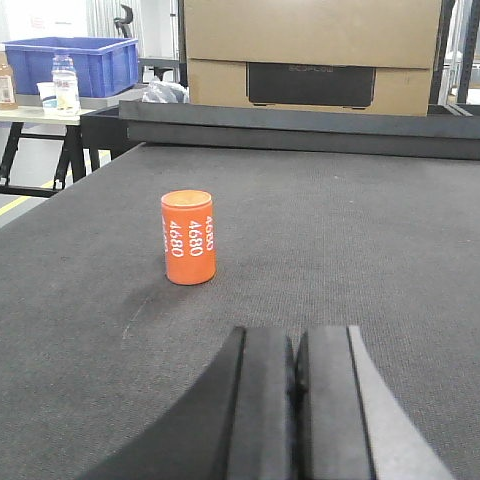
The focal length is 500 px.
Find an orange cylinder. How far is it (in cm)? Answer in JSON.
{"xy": [189, 239], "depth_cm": 44.7}
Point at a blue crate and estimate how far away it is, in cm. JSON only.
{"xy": [77, 58], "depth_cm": 149.2}
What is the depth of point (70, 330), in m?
0.395
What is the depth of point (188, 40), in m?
0.987
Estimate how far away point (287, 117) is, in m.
0.938
